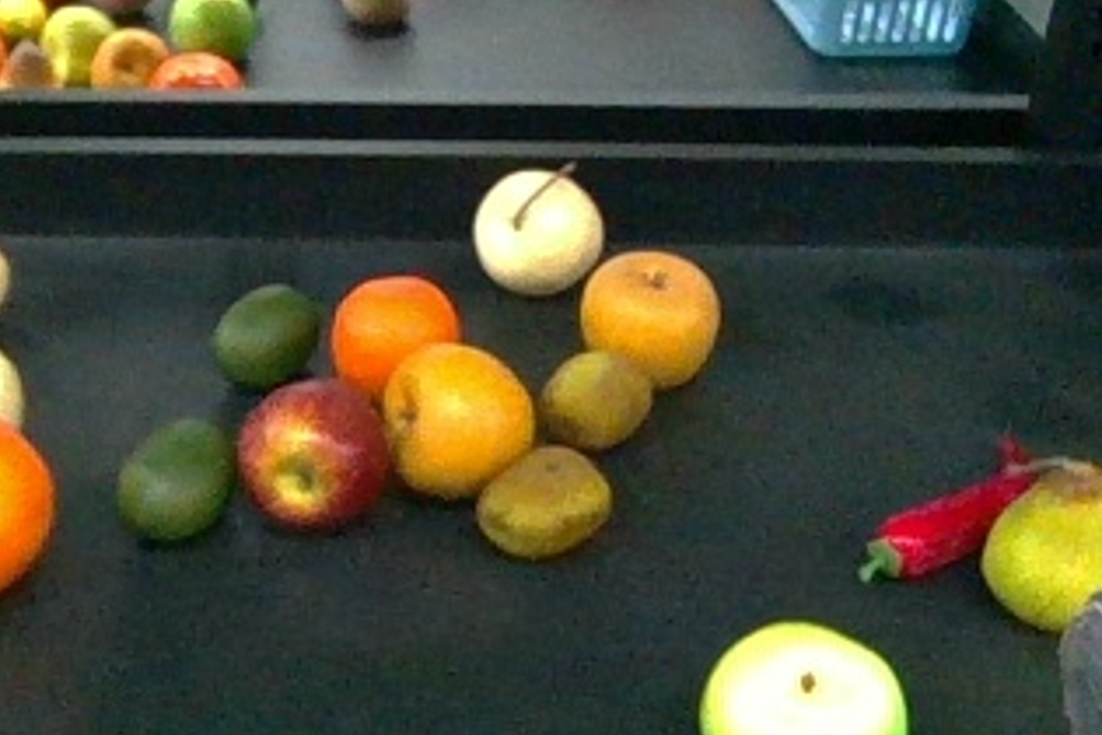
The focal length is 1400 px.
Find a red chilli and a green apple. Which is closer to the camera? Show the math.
Red chilli: at (949, 512), depth ≈ 72.5 cm
Green apple: at (802, 726), depth ≈ 56.2 cm
Comparison: 56.2 < 72.5
Closer: green apple
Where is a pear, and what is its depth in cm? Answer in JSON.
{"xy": [1065, 544], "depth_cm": 65.8}
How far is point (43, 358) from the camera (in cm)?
90.9
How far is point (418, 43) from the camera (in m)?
1.419
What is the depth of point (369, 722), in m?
0.640
